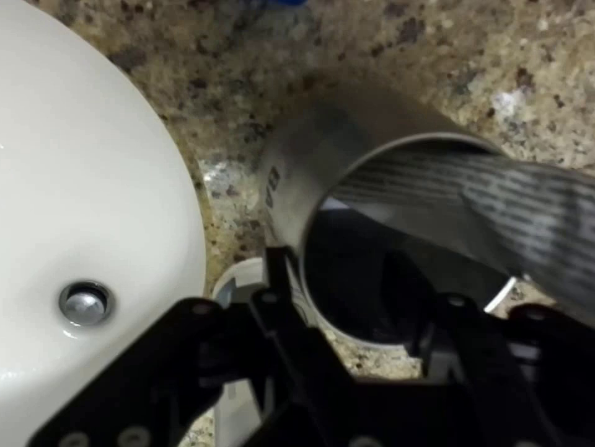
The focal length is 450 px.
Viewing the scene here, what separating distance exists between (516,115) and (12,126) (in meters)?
0.275

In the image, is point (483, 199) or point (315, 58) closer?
point (483, 199)

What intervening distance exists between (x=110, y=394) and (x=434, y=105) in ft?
0.737

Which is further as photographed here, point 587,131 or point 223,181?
point 587,131

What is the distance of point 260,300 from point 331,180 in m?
0.054

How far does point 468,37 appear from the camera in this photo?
244mm

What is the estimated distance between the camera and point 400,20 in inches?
9.17

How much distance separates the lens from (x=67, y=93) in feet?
0.735

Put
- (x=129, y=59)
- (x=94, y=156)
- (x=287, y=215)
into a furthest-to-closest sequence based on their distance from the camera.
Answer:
1. (x=94, y=156)
2. (x=129, y=59)
3. (x=287, y=215)

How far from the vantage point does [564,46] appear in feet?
0.839

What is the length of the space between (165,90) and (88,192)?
0.081 meters

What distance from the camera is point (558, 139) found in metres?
0.279

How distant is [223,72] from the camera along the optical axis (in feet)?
0.741

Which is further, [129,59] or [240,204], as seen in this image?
[240,204]

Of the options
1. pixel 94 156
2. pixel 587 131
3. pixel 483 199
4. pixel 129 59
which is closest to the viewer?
pixel 483 199

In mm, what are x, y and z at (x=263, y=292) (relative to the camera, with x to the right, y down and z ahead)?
(-10, 19, 127)

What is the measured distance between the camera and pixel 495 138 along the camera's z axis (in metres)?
0.271

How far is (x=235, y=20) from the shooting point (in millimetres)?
217

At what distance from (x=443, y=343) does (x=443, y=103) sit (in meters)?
0.174

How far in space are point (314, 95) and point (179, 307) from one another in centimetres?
15.7

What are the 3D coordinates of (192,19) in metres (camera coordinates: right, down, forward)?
(-0.050, -0.097, 0.213)

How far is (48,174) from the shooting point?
247 millimetres

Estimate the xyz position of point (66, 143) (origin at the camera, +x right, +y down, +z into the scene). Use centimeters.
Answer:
(-12.6, -4.4, 23.8)
